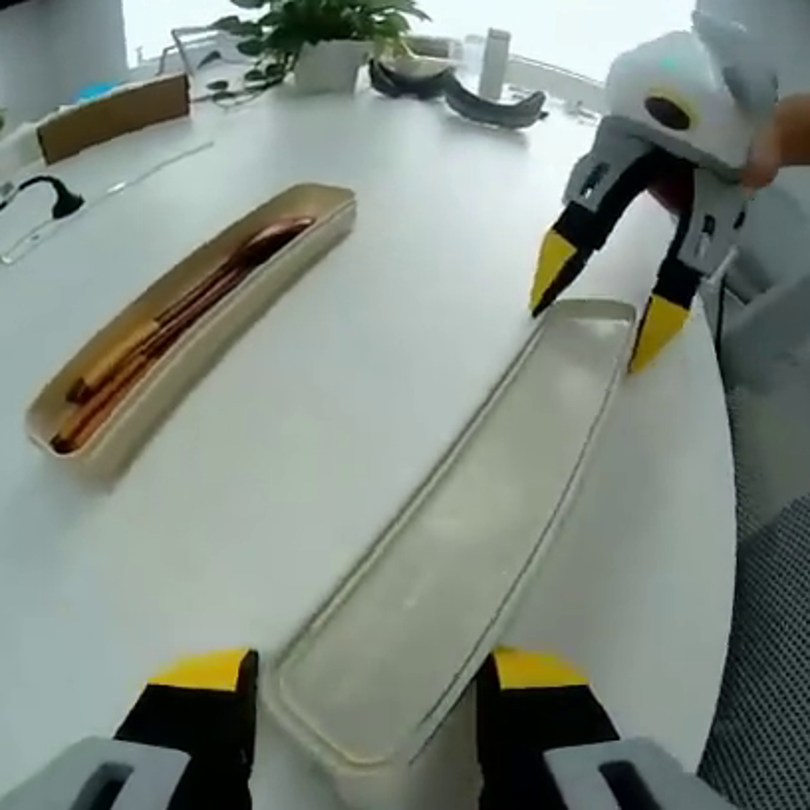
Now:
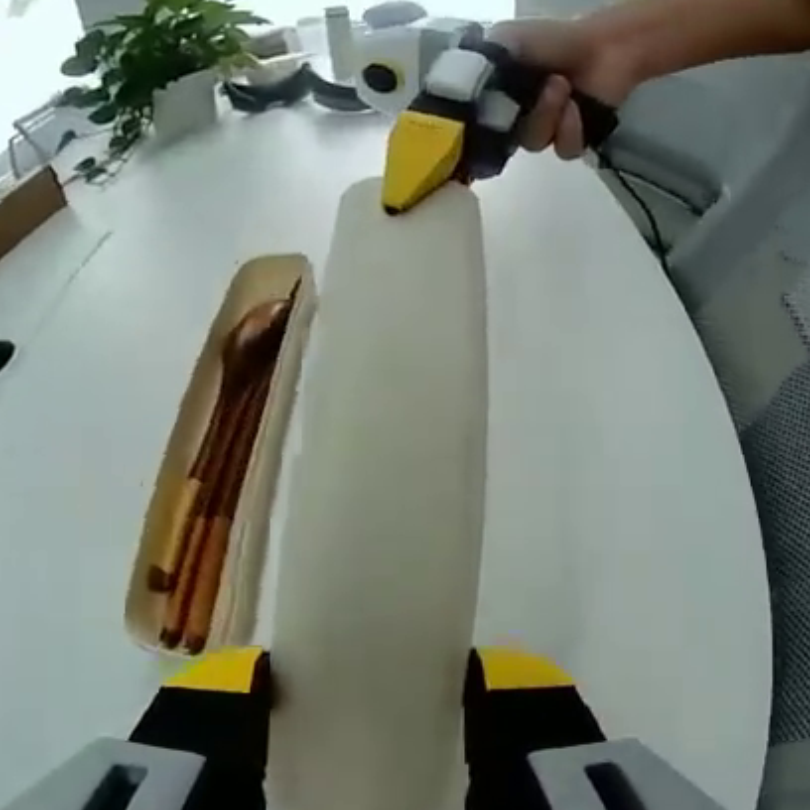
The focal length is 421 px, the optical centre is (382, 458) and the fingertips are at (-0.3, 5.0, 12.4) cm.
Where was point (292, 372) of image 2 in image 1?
[290, 275]
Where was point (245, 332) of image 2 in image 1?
[268, 231]
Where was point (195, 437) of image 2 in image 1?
[178, 294]
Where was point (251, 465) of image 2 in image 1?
[196, 325]
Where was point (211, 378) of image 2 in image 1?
[220, 255]
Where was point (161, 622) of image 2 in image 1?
[60, 426]
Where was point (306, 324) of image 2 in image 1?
[327, 244]
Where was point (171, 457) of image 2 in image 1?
[146, 300]
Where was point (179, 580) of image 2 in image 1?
[94, 397]
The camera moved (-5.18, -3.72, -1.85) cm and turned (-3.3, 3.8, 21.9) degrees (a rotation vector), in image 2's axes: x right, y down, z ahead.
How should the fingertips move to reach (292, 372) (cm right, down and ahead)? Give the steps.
In image 1: (290, 275)
Lens distortion: too large to triangulate
Depth ≈ 21.9 cm
Right of the camera ≈ -4.8 cm
Down from the camera ≈ -4.6 cm
Offset = (right, down, depth) − fingertips = (-4.8, -4.6, 21.9) − (-0.3, 5.0, 12.4) = (-4.5, -9.6, 9.5) cm
If I closed now, would that point be between the fingertips? no
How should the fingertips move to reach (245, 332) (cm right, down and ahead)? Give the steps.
In image 1: (268, 231)
Lens distortion: too large to triangulate
Depth ≈ 22.2 cm
Right of the camera ≈ -7.8 cm
Down from the camera ≈ -7.2 cm
Offset = (right, down, depth) − fingertips = (-7.8, -7.2, 22.2) − (-0.3, 5.0, 12.4) = (-7.5, -12.2, 9.8) cm
If I closed now, would that point be between the fingertips? no
